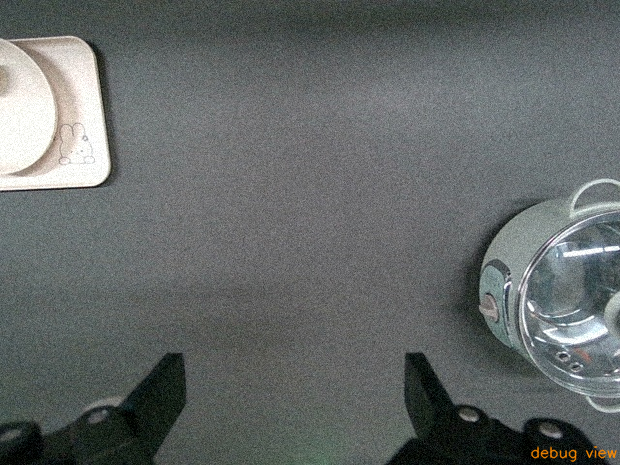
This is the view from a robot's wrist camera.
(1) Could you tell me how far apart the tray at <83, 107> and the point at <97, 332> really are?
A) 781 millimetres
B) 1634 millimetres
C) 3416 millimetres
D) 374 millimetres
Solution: D)
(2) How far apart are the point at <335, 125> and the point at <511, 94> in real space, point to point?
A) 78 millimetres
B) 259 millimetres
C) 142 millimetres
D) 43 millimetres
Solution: B)
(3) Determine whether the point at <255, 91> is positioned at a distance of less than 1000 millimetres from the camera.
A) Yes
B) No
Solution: A)
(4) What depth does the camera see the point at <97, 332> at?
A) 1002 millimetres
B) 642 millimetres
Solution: B)
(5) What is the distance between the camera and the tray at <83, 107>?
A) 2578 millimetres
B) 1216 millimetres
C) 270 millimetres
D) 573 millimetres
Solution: D)
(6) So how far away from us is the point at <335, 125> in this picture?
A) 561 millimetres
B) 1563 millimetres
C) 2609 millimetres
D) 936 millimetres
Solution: A)
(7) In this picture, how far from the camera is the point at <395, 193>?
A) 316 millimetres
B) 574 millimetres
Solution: B)
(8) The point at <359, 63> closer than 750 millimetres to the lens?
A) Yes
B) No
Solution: A)
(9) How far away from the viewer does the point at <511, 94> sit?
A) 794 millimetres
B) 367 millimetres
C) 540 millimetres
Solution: C)
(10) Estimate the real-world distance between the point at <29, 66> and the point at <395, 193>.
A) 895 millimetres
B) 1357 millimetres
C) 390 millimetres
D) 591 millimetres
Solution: D)
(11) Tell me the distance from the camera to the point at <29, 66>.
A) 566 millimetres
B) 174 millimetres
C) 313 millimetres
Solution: A)
